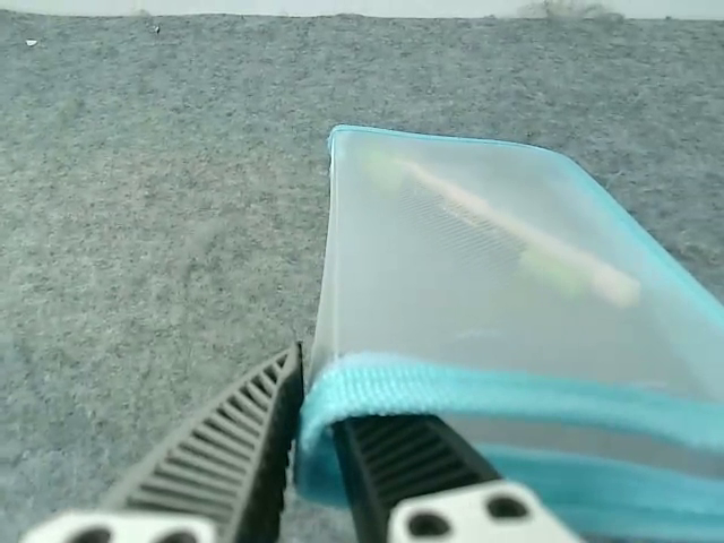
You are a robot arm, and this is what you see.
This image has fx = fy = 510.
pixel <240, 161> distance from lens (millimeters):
322
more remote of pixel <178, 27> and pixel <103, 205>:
pixel <178, 27>
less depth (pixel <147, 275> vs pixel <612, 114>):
pixel <147, 275>
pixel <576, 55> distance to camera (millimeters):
368
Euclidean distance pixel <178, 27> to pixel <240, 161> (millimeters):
197
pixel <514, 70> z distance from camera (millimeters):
363
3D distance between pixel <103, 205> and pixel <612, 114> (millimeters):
318
